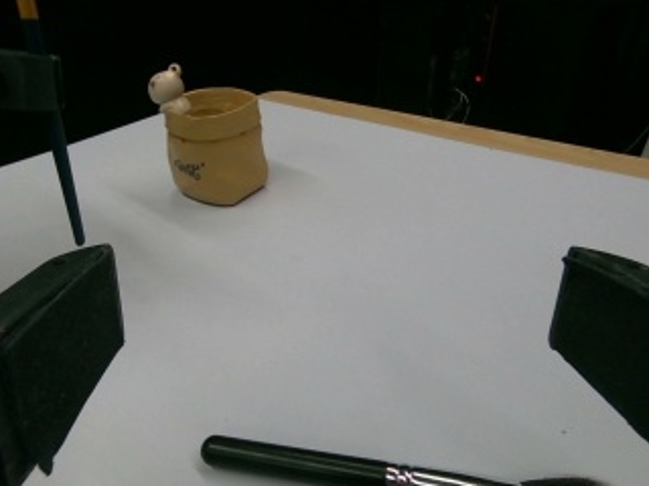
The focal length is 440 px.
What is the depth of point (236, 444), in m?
0.173
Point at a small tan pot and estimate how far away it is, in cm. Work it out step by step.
Location: (220, 169)
Opposite edges: (168, 153), (260, 141)
Size in pixels = √((260 − 168)² + (153 − 141)²) = 93 px
Real size ≈ 7.6 cm
Depth = focal length × real size / size in pixels = 440 × 7.6 / 93 = 36.0 cm
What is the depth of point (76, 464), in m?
0.184
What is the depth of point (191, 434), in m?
0.191
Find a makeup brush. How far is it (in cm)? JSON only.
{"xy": [313, 466], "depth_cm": 16.3}
